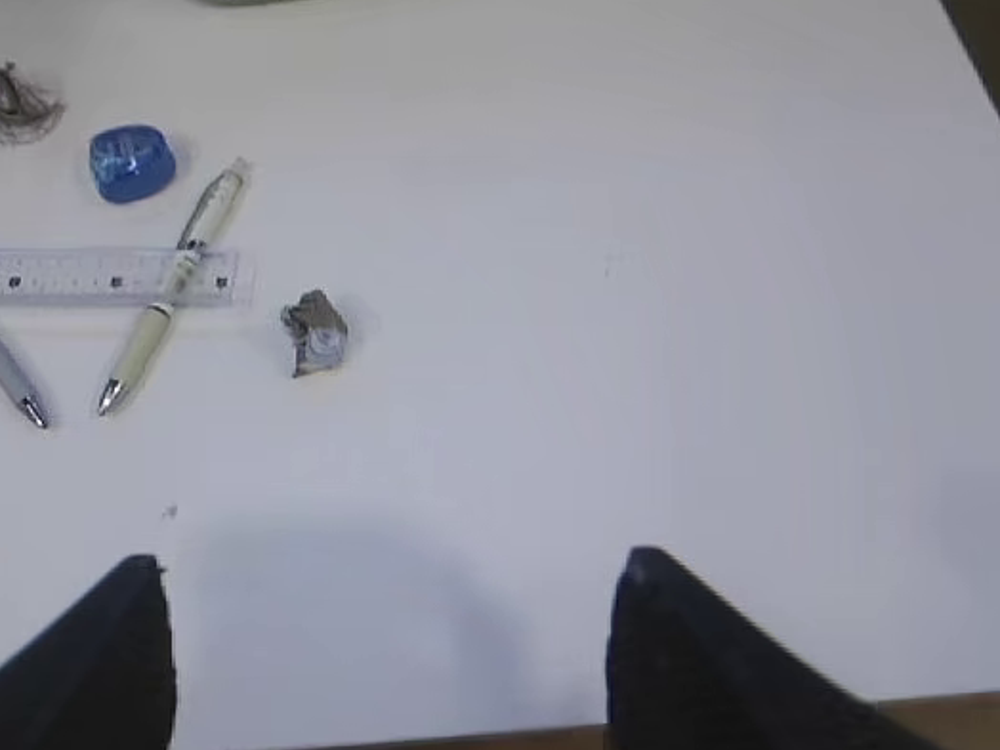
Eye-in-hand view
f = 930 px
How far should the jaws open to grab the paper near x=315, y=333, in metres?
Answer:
That'd be about 0.026m.
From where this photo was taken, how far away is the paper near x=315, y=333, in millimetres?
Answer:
Somewhere near 390mm.
